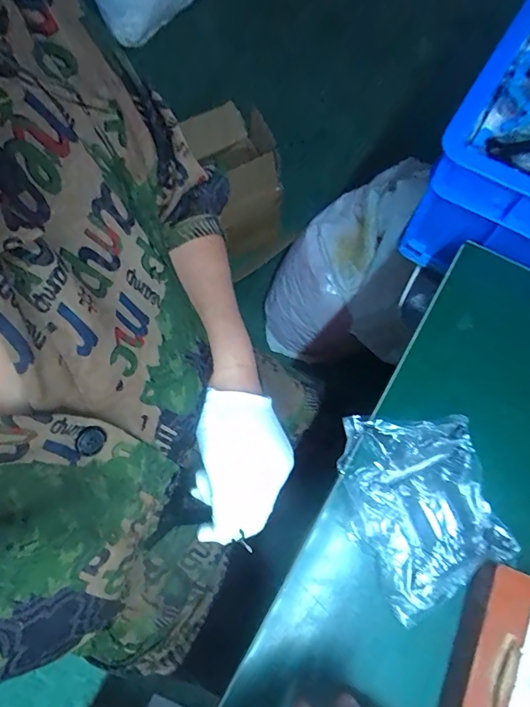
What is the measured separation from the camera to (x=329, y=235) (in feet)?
3.08

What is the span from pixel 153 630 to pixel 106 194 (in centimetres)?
42.4

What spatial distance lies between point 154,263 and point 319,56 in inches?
55.22

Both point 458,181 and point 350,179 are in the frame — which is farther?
point 350,179

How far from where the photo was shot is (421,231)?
1.638 feet

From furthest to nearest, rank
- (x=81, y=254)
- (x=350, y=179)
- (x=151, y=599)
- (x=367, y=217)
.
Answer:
(x=350, y=179) → (x=367, y=217) → (x=151, y=599) → (x=81, y=254)

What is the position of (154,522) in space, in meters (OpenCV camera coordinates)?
(-0.092, 0.141, 0.326)

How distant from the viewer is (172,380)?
0.27m

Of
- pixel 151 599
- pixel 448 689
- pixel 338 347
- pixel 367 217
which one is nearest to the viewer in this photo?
pixel 448 689

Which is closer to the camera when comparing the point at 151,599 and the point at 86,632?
the point at 86,632

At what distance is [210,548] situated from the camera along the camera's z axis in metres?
0.45

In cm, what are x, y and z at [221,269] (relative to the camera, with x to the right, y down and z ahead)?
(-4.0, -7.3, 39.1)

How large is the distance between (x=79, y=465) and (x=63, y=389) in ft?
0.14

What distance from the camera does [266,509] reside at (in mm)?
299

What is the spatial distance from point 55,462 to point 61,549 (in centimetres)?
4.4

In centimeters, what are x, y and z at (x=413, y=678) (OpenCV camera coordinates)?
(10.7, 23.3, 27.1)

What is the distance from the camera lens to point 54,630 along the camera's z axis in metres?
0.21

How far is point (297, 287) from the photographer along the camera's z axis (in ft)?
3.40

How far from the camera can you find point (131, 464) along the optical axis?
244mm

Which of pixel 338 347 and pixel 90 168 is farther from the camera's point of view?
pixel 338 347

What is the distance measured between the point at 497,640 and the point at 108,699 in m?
0.99

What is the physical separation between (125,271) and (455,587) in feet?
1.06

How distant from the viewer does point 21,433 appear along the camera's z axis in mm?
180
